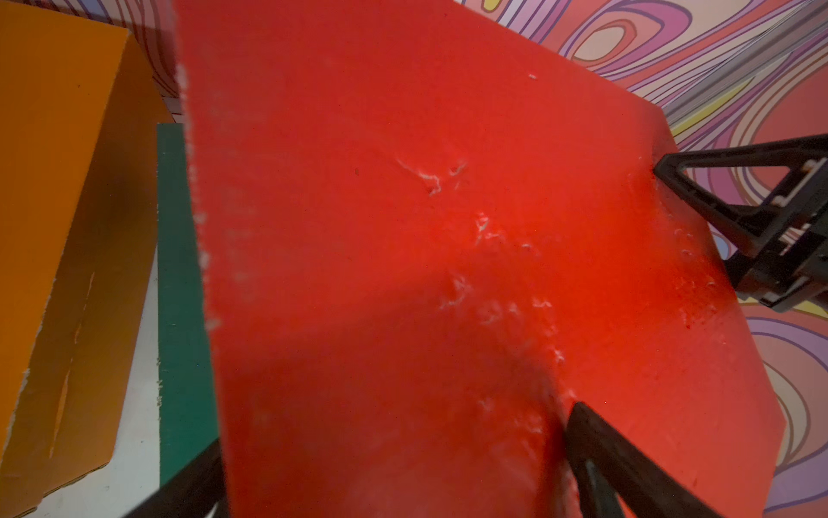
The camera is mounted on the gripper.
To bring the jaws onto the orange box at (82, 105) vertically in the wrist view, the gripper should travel 3.3 in up.
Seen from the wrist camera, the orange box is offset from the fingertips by 9.9 in to the left.
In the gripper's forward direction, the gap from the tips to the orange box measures 7.1 in.
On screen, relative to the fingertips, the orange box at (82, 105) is higher.
